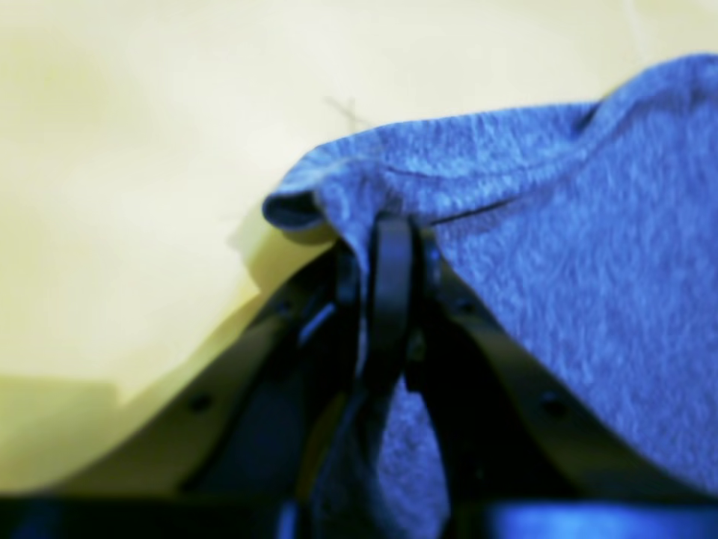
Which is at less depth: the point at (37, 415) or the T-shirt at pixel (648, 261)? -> The point at (37, 415)
